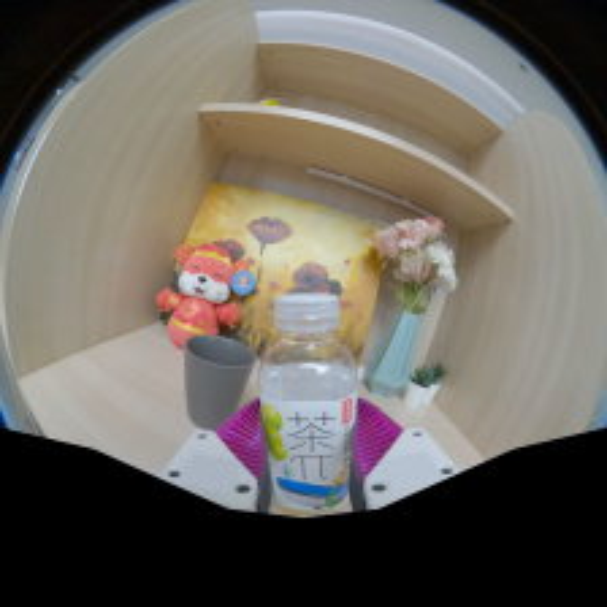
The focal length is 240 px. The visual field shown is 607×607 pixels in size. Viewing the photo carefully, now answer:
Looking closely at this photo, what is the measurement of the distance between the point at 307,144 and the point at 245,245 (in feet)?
0.923

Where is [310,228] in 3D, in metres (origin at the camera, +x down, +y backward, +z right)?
(-0.180, -0.560, 0.015)

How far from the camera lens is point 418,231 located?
0.416 metres

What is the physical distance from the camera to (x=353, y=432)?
0.110 meters

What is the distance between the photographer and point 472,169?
0.530m

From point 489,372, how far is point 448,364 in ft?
0.531

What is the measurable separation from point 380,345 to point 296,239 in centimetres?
32.2

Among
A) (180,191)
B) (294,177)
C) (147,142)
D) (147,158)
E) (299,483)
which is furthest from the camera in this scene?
(294,177)

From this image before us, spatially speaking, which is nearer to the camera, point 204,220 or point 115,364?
point 115,364

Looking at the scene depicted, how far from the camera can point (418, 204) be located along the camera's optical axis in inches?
22.46

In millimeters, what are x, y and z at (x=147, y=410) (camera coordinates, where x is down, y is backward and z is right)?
(137, -227, -199)

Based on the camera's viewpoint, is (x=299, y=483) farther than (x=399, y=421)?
No

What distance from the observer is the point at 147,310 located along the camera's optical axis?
0.464m

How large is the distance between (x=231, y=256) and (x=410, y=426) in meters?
0.545

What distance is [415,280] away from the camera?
0.488 metres

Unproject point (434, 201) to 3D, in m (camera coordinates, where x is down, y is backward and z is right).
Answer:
(-0.261, -0.505, 0.338)

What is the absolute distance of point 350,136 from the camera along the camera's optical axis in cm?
36.5

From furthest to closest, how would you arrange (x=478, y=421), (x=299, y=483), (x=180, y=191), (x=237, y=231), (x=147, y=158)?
(x=237, y=231) > (x=180, y=191) > (x=478, y=421) > (x=147, y=158) > (x=299, y=483)

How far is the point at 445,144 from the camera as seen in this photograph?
56.3 cm

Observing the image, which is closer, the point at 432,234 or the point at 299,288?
the point at 432,234

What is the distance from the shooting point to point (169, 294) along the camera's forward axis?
0.431 metres

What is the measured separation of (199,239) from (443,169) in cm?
58.2

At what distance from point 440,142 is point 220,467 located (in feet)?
3.063
